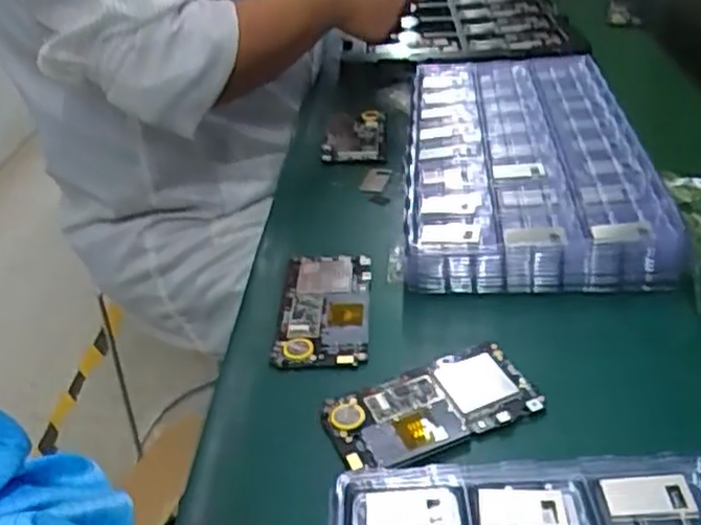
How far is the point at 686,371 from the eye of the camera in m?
0.46

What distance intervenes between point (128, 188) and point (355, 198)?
0.29 m

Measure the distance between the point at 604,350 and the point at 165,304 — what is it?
575mm

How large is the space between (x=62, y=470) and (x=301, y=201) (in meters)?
0.40

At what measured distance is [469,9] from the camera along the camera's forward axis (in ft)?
3.67

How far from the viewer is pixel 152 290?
89.2 cm

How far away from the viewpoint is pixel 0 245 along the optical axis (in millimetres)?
1384

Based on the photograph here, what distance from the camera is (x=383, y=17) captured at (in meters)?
0.79

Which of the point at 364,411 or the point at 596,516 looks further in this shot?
the point at 364,411

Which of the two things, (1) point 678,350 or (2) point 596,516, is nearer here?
(2) point 596,516

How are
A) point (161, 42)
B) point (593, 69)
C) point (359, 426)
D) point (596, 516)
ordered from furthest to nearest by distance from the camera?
point (593, 69) → point (161, 42) → point (359, 426) → point (596, 516)

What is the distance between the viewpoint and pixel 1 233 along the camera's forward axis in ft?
4.50

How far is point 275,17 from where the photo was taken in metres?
0.68

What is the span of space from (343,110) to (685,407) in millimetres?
498

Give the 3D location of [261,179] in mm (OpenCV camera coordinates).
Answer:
(-104, -97, 853)

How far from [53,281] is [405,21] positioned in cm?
83.9

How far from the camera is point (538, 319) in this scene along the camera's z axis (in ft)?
1.68

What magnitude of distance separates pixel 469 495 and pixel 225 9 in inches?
18.86

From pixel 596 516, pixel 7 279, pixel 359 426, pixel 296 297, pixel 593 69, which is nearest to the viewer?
pixel 596 516

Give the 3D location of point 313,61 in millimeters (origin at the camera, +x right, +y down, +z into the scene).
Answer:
(-47, -256, 922)

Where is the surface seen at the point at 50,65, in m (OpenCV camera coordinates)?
(-0.266, -0.176, 0.650)

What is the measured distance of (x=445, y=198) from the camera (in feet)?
1.97

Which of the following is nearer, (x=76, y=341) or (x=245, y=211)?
(x=245, y=211)
